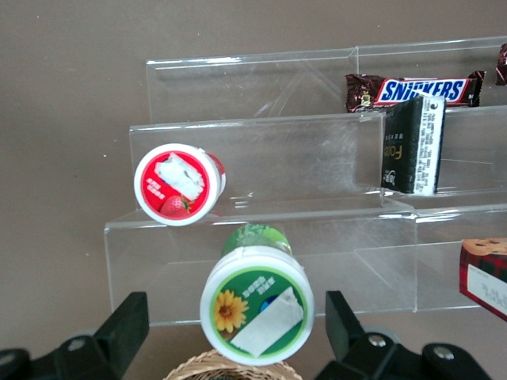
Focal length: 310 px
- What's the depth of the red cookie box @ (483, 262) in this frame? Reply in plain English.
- In this image, the depth of the red cookie box @ (483, 262) is roughly 20.0 cm.
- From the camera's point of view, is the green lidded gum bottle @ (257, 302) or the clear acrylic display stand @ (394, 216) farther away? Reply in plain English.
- Comparing the green lidded gum bottle @ (257, 302) and the clear acrylic display stand @ (394, 216), the more distant object is the clear acrylic display stand.
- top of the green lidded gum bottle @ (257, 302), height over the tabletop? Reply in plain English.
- Measured up from the tabletop, the highest point of the green lidded gum bottle @ (257, 302) is at 23.4 cm.
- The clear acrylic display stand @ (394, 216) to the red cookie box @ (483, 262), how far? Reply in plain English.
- The clear acrylic display stand @ (394, 216) and the red cookie box @ (483, 262) sit about 6.2 cm from each other.
